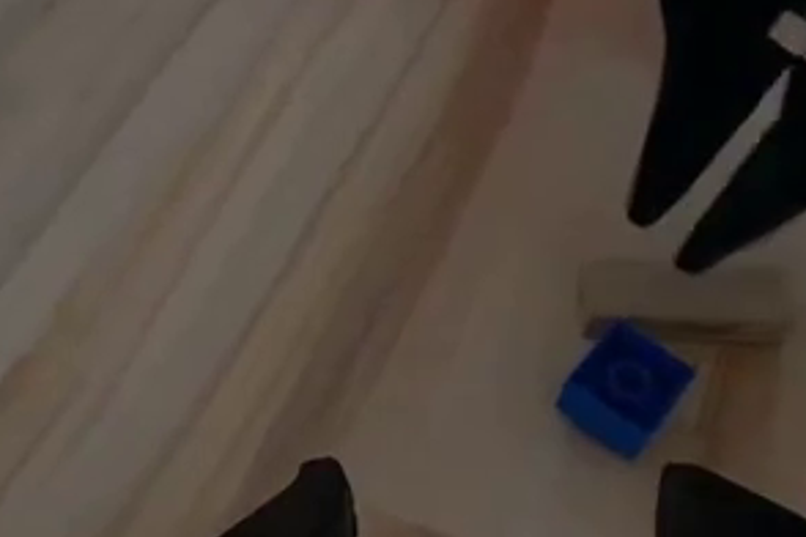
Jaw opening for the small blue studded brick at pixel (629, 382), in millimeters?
32 mm
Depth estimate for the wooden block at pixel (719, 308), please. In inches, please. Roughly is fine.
13 in
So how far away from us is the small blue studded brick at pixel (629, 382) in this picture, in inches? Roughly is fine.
12 in
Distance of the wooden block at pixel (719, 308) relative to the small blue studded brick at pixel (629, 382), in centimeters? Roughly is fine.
6 cm
